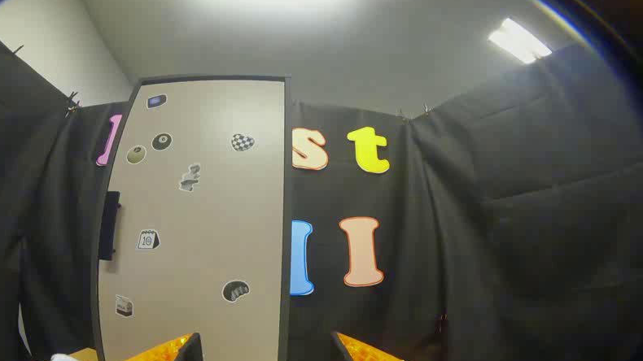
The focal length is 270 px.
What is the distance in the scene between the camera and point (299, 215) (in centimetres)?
97.5

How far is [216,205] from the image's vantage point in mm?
427

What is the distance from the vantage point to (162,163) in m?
0.431

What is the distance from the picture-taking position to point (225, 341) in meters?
0.334

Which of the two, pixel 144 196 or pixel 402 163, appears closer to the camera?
pixel 144 196

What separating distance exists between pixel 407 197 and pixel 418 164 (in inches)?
7.39

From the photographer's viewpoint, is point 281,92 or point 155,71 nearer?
point 281,92

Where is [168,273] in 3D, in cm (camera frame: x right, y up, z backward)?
(-25.7, -17.4, -35.7)

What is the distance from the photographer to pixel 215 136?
18.89 inches

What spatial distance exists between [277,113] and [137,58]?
247.9 centimetres

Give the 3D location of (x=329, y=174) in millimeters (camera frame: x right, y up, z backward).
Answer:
(33, 29, -1076)

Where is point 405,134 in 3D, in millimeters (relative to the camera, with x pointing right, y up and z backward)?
(428, 272, -1253)

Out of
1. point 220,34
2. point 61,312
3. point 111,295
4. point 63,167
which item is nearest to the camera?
point 111,295

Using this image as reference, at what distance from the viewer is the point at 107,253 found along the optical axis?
0.316m

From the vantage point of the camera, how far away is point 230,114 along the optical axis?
50.9 centimetres

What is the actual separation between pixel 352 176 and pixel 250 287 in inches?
31.00

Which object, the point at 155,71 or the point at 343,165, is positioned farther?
the point at 155,71

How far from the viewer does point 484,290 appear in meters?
0.710

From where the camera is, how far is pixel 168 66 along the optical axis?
6.905 feet

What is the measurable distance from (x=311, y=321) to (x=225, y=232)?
2.221 feet

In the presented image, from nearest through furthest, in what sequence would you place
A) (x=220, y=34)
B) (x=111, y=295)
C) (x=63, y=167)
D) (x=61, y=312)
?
(x=111, y=295)
(x=61, y=312)
(x=63, y=167)
(x=220, y=34)

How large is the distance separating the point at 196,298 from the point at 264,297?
11.9 centimetres

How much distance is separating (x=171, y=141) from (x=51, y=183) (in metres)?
0.864
